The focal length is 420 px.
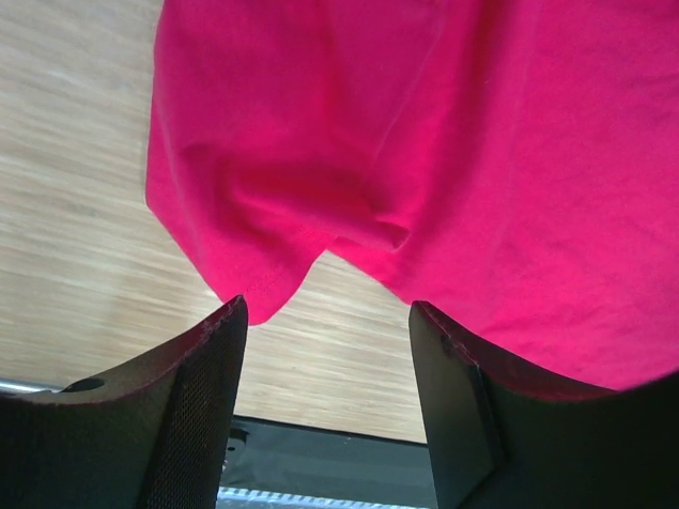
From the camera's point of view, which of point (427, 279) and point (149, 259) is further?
point (427, 279)

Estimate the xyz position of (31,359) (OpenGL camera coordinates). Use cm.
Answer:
(-20.0, -6.9, -27.0)

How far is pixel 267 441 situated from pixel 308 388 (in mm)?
74

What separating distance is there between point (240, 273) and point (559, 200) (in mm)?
175

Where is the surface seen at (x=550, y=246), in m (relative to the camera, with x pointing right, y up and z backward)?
(0.125, 0.005, -0.248)

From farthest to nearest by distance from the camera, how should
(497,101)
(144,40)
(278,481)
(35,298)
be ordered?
(278,481) > (35,298) > (497,101) > (144,40)

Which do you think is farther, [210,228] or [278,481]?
[278,481]

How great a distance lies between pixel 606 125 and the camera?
0.20 metres

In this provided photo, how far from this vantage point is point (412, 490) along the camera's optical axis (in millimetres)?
420

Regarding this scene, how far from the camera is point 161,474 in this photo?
74 millimetres

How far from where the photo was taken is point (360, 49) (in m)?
0.17

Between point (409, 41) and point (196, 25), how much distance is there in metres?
0.08

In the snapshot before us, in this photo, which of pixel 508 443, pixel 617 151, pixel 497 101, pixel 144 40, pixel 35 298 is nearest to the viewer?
pixel 508 443

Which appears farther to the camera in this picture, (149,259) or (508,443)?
(149,259)

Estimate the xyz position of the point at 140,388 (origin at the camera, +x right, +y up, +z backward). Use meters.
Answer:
(-0.034, -0.023, -0.072)

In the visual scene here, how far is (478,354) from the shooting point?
94 millimetres

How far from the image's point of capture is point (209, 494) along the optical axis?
0.10 meters

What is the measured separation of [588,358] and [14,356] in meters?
0.40

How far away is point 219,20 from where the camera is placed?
0.15 meters

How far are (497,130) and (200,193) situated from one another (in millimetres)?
141

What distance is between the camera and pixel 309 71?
174mm

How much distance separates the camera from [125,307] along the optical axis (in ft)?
0.82

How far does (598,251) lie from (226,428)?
0.783ft
